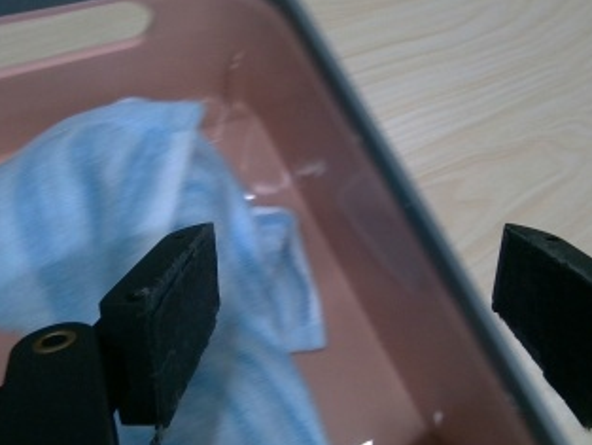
In the actual world, point (x=487, y=197) is how far from the cloth located at (x=63, y=224)?
~24.1 centimetres
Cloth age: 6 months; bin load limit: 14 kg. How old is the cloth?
6 months old
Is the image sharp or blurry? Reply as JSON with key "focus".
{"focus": "blurry"}
Find the distance between point (x=432, y=97) and the camera.
~28.5 centimetres
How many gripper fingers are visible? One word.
Two
Compared with the cloth located at (x=63, y=224), is point (x=190, y=25) closer to the camera? Yes or no?
no
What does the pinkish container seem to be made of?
It seems to be made of plastic.
